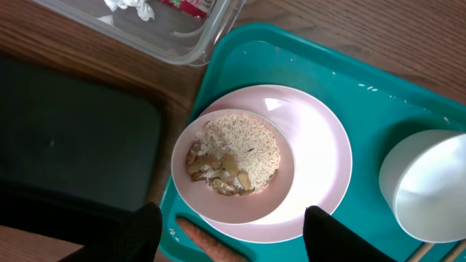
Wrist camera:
**What camera-frame translation would place the carrot located at 215,250 exactly where the pinkish-white plate located at 308,123 is (left/right, up/down, forward/back)?
a) left 103 mm; up 157 mm; back 35 mm
b) left 103 mm; down 157 mm; back 35 mm
c) right 103 mm; down 157 mm; back 35 mm
d) right 103 mm; up 157 mm; back 35 mm**
d

**Is the white bowl located at 423,169 down or up from the carrot located at 215,250 as it appears in the image?
a) up
b) down**
a

**Is 100 mm forward too short, in the sense that the gripper's fingertips would stop short of the white bowl located at 423,169?
a) No
b) Yes**
b

